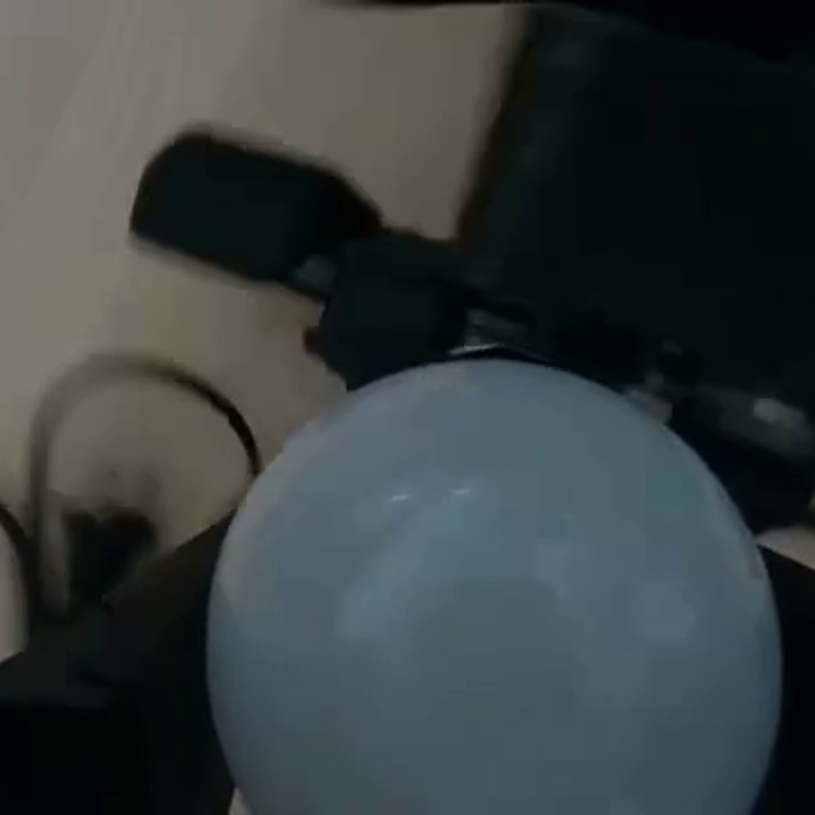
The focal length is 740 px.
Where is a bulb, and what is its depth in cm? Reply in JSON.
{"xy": [494, 644], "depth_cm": 6.4}
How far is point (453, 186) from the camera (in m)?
0.220
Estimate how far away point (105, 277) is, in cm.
22.3
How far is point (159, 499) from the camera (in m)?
0.222
